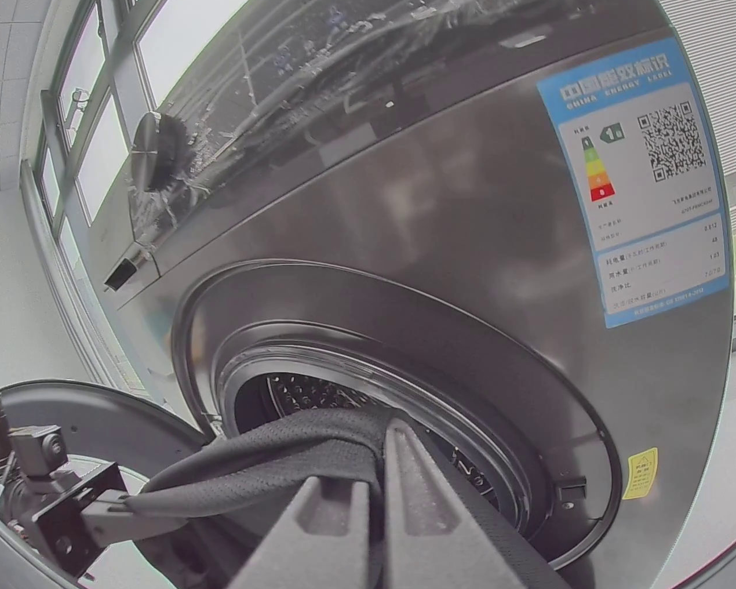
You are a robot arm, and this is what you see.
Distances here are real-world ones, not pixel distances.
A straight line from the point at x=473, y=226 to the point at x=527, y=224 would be 2.3 centimeters long.
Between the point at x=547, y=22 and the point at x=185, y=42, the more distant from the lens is the point at x=185, y=42.
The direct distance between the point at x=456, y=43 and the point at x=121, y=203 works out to 31.6 centimeters.
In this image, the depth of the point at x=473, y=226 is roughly 12.4 centimeters.
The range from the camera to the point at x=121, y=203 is 23.8 centimeters.
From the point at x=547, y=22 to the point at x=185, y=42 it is 151.8 centimeters.
